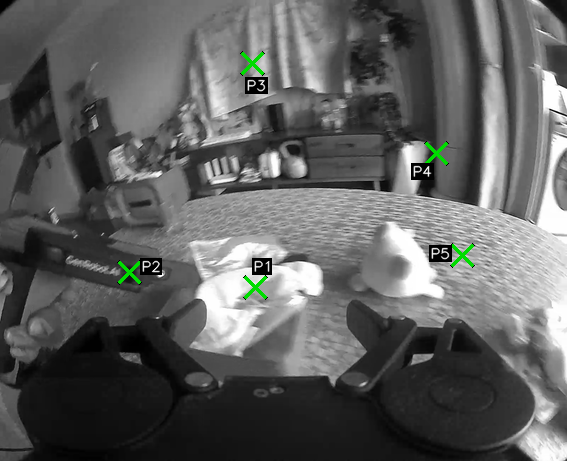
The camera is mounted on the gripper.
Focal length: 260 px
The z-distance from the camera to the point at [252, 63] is 156.0 cm.
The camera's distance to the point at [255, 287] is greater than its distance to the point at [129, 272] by 15.6 cm.
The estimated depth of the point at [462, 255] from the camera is 42.2 cm.
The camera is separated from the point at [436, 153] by 150.3 cm.
